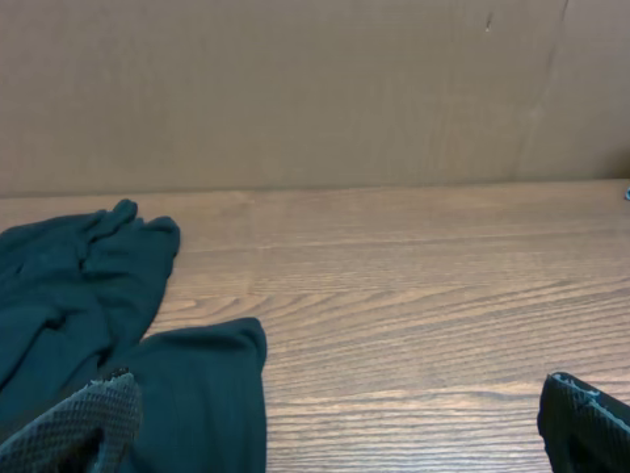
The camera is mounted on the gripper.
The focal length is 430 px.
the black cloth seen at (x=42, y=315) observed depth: 32.6 cm
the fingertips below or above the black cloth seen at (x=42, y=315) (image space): below
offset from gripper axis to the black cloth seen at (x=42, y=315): 23.0 cm to the left, then 12.6 cm down
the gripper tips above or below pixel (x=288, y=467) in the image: above
